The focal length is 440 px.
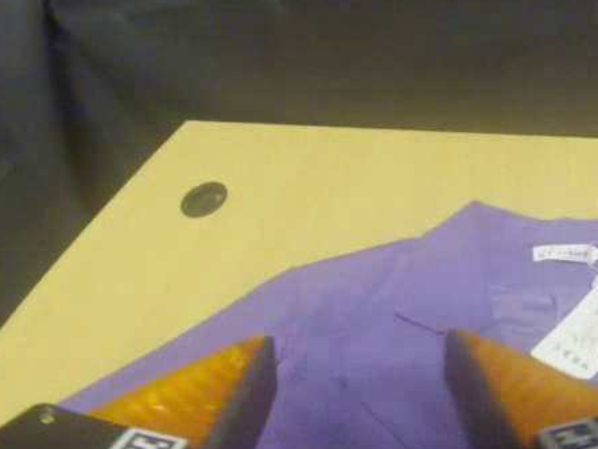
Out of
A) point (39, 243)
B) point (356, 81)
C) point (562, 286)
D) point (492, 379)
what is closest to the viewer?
point (492, 379)

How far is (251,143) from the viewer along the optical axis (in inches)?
20.02

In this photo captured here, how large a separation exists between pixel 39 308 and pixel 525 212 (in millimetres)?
475

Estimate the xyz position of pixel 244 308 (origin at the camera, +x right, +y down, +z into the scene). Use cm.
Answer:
(-4.3, 7.4, 32.9)

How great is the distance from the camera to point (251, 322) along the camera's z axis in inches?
12.46

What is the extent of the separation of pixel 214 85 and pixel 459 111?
328mm

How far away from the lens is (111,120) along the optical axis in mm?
771

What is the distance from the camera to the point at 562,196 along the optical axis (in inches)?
12.09

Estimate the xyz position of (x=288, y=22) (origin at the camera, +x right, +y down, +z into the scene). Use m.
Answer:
(-0.015, -0.238, 0.407)

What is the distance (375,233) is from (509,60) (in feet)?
0.693

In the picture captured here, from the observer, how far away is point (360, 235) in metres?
0.353

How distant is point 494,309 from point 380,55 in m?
0.287

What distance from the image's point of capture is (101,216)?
482mm

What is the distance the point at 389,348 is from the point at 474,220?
0.130 metres

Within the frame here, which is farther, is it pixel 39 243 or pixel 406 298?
pixel 39 243

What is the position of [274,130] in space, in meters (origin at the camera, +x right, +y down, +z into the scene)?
(-0.032, -0.129, 0.516)

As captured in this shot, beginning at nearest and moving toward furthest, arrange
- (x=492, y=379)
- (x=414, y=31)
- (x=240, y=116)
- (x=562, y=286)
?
1. (x=492, y=379)
2. (x=562, y=286)
3. (x=414, y=31)
4. (x=240, y=116)

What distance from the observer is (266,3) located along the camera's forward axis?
15.76 inches

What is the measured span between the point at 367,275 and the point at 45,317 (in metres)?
0.324

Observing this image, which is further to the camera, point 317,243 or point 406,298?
point 317,243

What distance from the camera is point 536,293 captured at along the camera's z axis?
265 mm

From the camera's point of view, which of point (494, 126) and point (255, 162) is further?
point (255, 162)

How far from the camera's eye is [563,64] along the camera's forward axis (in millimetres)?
296
